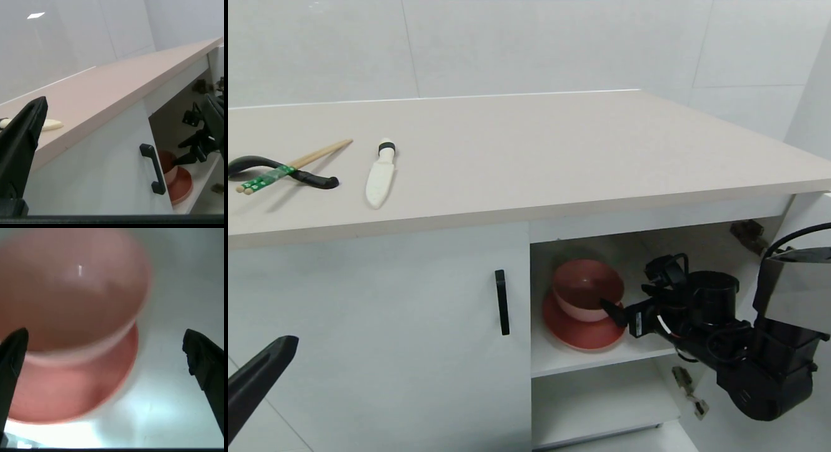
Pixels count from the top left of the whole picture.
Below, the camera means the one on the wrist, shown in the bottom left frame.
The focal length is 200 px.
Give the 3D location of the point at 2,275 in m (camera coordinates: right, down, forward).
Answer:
(-0.097, -0.057, 0.169)

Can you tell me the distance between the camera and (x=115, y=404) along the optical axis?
0.541ft

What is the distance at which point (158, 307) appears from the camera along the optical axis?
0.644 ft

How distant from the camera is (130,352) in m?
0.176

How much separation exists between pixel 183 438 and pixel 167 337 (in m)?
0.081

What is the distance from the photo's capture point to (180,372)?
6.81 inches

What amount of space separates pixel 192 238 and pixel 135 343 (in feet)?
0.456

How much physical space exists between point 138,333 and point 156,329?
1.7 centimetres

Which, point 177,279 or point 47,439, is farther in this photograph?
point 177,279

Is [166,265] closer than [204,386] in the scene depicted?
No

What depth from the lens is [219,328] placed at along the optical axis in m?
0.187

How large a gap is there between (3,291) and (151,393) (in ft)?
0.509

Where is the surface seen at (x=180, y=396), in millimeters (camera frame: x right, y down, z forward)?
(54, 45, 166)

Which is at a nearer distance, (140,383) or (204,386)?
(204,386)

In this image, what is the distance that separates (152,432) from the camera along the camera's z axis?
15.7 centimetres

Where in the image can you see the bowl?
[56,296]

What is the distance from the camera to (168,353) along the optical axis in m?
0.180

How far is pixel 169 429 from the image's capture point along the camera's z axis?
15.7 cm
